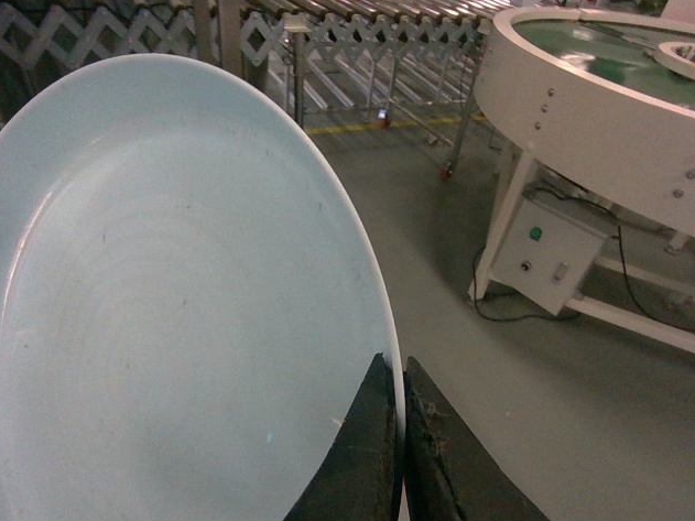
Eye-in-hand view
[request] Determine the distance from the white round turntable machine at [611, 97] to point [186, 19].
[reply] About 114.4 cm.
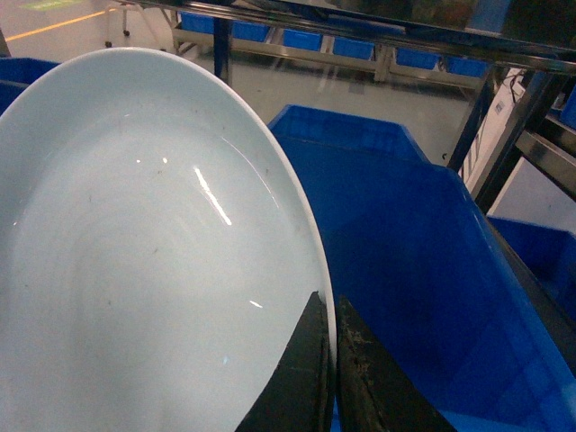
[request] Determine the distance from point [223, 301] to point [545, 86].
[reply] About 97.2 cm.
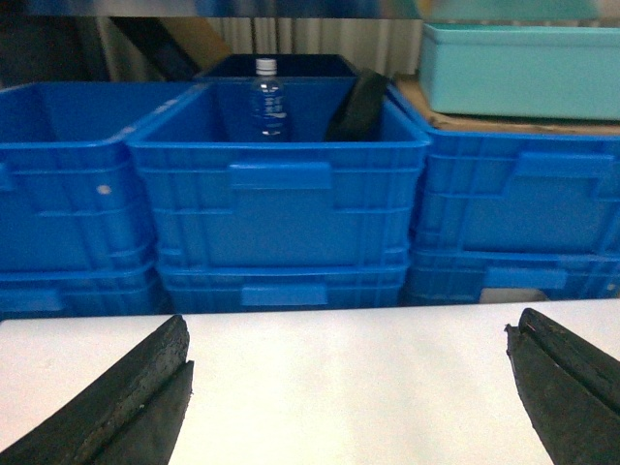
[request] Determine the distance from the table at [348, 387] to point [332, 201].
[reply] About 19.3 cm.
